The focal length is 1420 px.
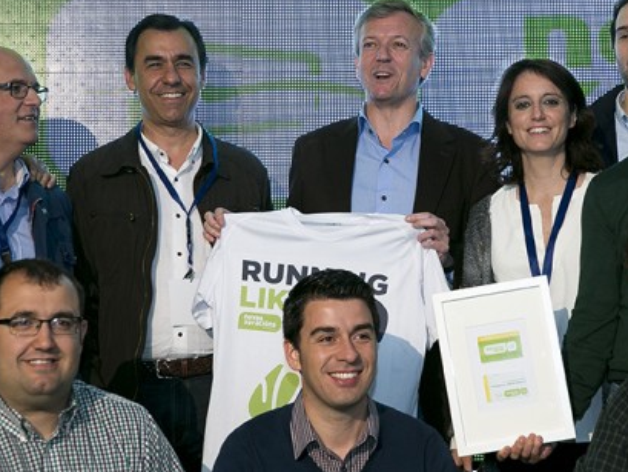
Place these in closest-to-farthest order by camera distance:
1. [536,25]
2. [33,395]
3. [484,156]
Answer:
1. [33,395]
2. [484,156]
3. [536,25]

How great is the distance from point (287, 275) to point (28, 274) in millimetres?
1189

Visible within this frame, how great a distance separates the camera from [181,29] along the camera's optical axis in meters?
5.80

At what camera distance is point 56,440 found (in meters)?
4.39

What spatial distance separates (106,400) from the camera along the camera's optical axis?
4.54m

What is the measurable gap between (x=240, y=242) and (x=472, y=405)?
1.17 meters

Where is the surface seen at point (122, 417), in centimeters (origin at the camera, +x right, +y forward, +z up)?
(-61, 451, -57)

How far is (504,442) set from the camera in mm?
4697

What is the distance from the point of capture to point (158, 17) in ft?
19.0

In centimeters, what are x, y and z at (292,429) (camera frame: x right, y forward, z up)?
(-6, 424, -58)

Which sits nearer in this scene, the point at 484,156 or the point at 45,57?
the point at 484,156

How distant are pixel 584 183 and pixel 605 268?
60 centimetres

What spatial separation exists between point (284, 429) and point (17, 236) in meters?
1.58

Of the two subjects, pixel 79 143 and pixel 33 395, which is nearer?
pixel 33 395

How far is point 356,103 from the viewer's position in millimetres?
7054

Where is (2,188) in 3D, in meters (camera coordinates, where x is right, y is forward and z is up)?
(-1.17, 5.37, 0.18)

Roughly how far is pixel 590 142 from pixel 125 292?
1860mm

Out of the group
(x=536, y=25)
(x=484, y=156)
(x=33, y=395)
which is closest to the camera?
(x=33, y=395)

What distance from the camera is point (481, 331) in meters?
4.79

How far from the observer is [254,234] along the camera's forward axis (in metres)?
5.40

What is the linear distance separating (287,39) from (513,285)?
2.70m

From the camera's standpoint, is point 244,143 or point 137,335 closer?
point 137,335

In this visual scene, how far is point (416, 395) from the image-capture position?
17.6ft
